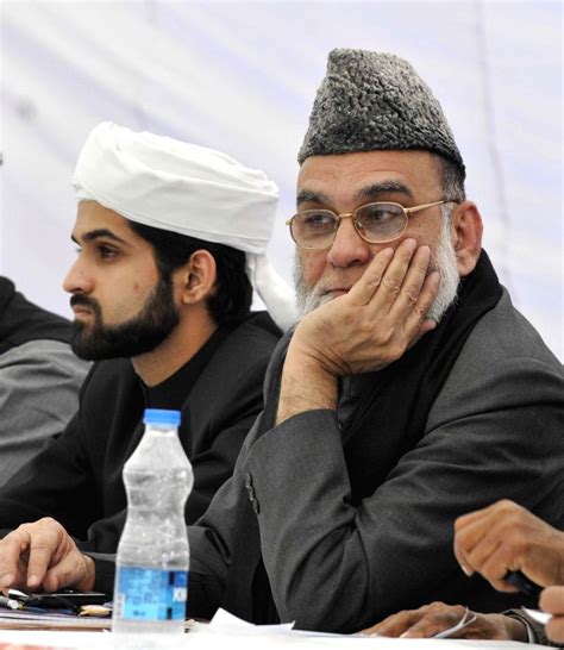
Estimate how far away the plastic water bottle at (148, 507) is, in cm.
435.5
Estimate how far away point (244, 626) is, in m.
4.60
